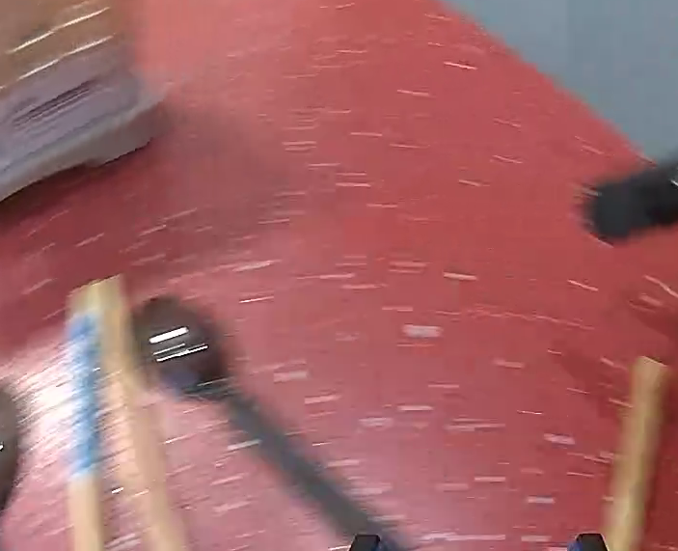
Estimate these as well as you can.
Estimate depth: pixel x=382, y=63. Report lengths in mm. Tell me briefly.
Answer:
From the viewpoint of this photo, pixel x=382, y=63 is 339 millimetres away.
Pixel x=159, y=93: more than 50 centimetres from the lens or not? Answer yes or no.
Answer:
no
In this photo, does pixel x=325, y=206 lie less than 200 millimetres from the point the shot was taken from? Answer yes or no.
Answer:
no
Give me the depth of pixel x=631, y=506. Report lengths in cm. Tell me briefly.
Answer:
The distance between the lens and pixel x=631, y=506 is 16.0 centimetres.
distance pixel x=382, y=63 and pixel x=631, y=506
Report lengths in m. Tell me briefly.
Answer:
Pixel x=382, y=63 and pixel x=631, y=506 sit about 0.277 metres from each other.
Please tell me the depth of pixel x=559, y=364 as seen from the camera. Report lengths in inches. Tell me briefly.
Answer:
Looking through the camera, pixel x=559, y=364 is about 7.8 inches away.
